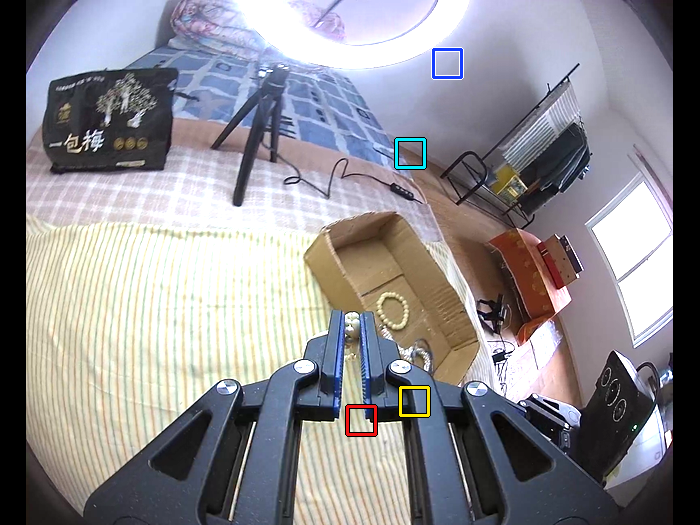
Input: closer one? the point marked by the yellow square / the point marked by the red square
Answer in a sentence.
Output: Looking at the point marked by the yellow square and the point marked by the red square, what sits nearer the lens is the point marked by the yellow square.
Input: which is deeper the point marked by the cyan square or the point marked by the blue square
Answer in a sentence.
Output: Given the point marked by the cyan square and the point marked by the blue square, the farther one from the lens is the point marked by the cyan square.
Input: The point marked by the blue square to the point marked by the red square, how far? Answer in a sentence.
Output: As the crow flies, the point marked by the blue square to the point marked by the red square is 1.906 m.
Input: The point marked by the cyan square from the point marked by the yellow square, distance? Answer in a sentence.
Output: Measured in 3D, the distance from the point marked by the cyan square to the point marked by the yellow square is 2.076 m.
